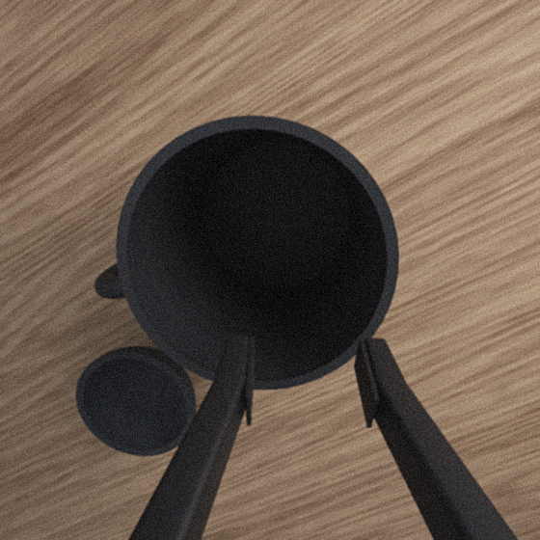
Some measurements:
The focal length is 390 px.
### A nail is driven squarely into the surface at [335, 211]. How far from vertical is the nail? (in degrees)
0

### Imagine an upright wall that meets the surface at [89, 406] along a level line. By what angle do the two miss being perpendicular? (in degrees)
78

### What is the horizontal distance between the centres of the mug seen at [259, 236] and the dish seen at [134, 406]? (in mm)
147

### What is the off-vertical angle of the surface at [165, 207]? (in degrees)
1

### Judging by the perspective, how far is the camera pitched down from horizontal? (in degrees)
72

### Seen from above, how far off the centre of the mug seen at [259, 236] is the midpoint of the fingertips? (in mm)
26

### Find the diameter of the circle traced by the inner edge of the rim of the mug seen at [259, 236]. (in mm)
90

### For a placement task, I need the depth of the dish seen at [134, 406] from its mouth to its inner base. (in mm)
23

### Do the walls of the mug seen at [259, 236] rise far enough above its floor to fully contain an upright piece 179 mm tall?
No.

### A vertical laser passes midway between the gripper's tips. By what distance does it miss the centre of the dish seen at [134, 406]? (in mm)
145

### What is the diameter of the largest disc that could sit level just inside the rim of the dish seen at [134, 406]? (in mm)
69

